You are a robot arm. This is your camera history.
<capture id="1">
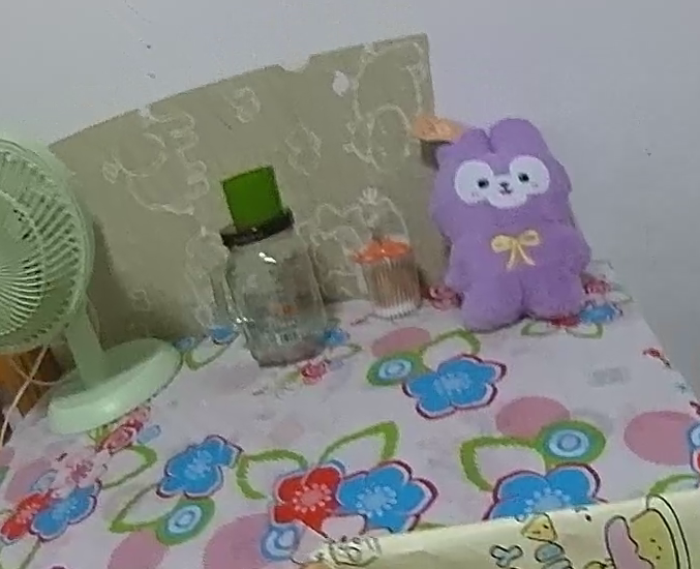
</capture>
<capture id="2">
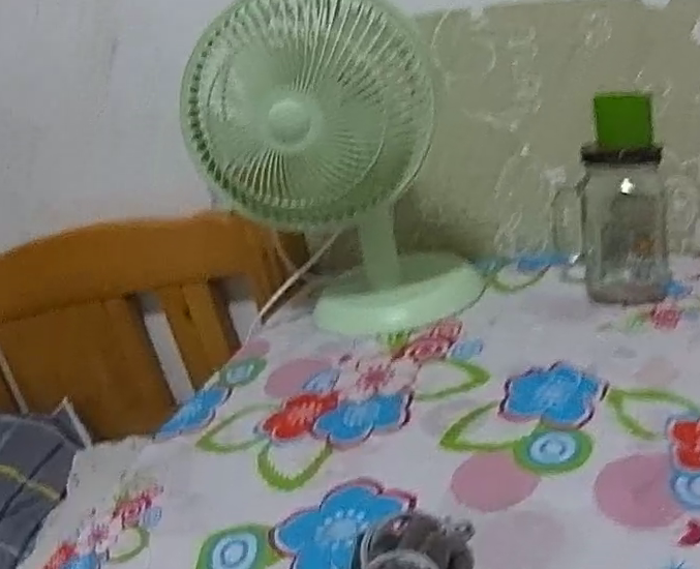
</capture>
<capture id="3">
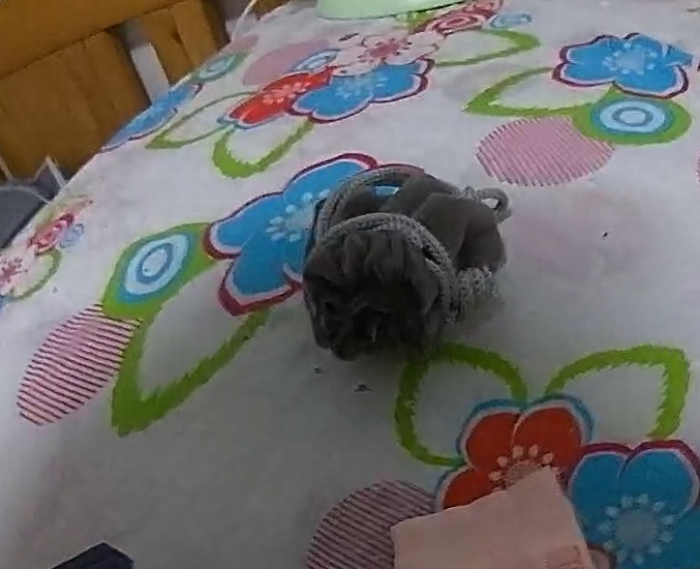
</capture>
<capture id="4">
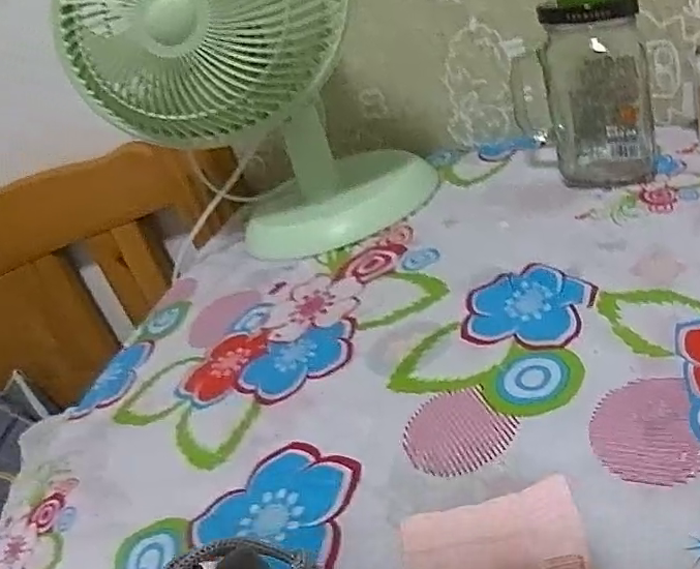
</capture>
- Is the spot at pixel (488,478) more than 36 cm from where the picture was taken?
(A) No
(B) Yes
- (A) No
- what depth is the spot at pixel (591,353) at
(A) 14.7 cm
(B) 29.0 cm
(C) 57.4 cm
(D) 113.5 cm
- (B) 29.0 cm
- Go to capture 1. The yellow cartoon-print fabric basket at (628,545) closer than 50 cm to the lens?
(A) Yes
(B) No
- (A) Yes
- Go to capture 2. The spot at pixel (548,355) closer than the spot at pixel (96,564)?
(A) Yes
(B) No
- (B) No
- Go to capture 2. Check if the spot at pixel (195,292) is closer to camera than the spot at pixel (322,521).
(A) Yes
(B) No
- (B) No
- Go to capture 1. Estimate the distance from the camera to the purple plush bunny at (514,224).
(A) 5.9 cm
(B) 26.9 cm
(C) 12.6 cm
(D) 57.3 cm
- (D) 57.3 cm
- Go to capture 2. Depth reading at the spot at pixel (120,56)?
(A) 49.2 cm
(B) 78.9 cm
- (B) 78.9 cm
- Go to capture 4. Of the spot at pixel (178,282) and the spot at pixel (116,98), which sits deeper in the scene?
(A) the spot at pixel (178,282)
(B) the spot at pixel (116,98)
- (A) the spot at pixel (178,282)
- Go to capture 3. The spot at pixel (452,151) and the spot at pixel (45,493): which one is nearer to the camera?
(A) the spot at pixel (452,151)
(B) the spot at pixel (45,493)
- (B) the spot at pixel (45,493)
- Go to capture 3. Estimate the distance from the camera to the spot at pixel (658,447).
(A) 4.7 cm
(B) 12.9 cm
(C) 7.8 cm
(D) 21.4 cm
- (B) 12.9 cm
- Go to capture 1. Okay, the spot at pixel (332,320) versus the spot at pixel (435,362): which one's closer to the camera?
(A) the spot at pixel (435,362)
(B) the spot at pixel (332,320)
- (A) the spot at pixel (435,362)
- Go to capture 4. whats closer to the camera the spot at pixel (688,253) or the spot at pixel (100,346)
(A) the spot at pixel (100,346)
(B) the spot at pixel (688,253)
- (B) the spot at pixel (688,253)
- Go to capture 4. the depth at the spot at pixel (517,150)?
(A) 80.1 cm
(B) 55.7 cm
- (B) 55.7 cm
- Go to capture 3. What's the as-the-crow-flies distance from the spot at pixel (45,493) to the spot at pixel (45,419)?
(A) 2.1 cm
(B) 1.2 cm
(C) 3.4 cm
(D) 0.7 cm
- (C) 3.4 cm
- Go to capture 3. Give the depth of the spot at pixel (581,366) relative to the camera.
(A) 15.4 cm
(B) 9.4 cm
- (A) 15.4 cm
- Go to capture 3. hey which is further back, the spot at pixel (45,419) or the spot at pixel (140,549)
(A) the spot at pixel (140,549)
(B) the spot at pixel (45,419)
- (B) the spot at pixel (45,419)
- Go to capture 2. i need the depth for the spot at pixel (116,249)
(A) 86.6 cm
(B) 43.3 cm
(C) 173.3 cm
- (A) 86.6 cm
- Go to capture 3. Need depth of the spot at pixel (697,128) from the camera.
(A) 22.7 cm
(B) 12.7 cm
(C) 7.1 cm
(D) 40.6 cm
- (A) 22.7 cm
